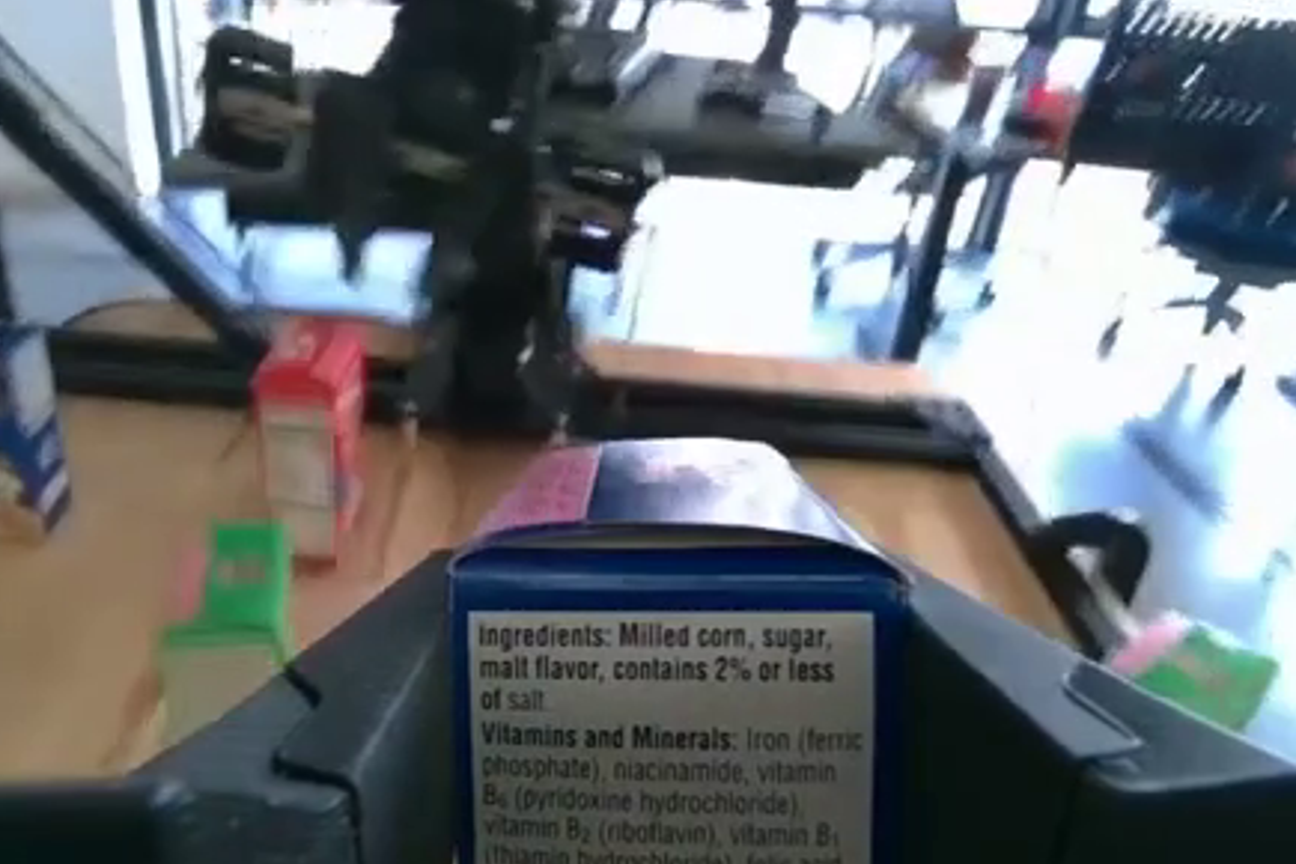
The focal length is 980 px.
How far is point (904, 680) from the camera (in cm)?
8.5
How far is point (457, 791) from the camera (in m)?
0.086
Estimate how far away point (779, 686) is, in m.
0.083
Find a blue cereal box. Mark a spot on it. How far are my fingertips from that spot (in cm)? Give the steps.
Where the fingertips would meet: pixel (665, 592), depth ≈ 10.9 cm
Blue cereal box: pixel (680, 612), depth ≈ 8.3 cm
Forward = object depth - fingertip depth = 8.3 - 10.9 = -2.6 cm
Right of the fingertips ≈ -0.1 cm
Down from the fingertips ≈ -0.3 cm
Distance = √(forward² + right² + down²) = √((-2.6)² + (-0.1)² + (-0.3)²) = 2.6 cm
